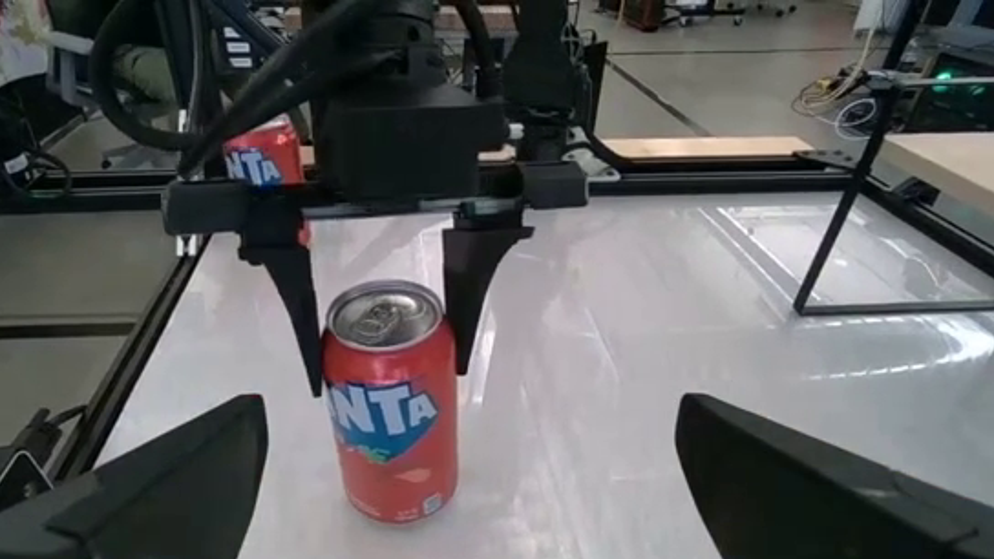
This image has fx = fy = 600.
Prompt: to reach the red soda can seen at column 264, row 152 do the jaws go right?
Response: no

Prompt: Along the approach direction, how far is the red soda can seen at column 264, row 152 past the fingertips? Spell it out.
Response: forty-two centimetres

